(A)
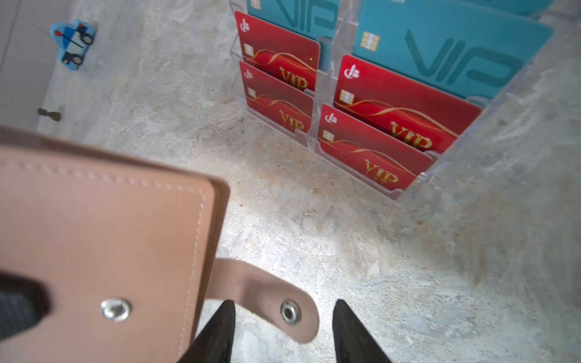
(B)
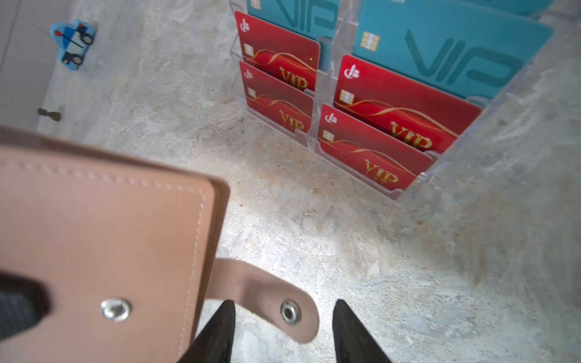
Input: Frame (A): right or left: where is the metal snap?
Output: left
